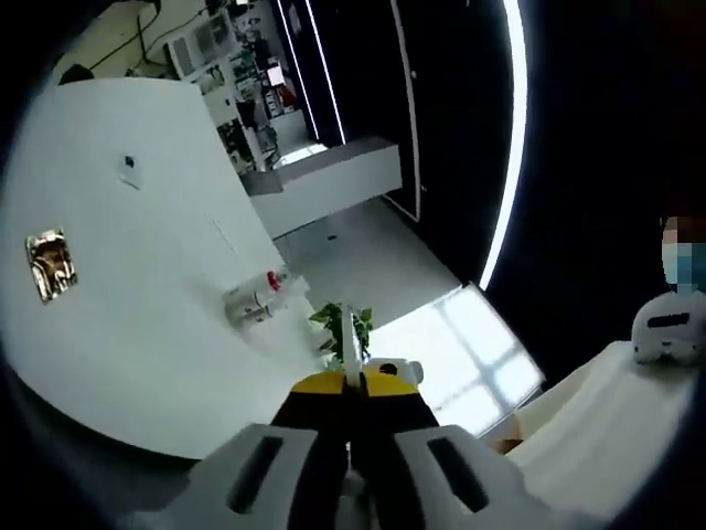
> Give an estimate of the distance between point (429,396) and point (490,413). In m, please. Number only.
0.76
> Work out how far point (484,309) is from the camera's viewpoint. In m, please. Number only.
2.68
> What's the range from the camera to point (175,377)? In m, please. Number only.
0.21
> For this image, determine the depth of point (261,407). In m, please. Number only.
0.38
> Measure how far point (261,407) and point (254,351) are from each other. In m, please. Number only.
0.15
> Of point (373,213) and point (490,413), which one is farther from the camera?
point (373,213)
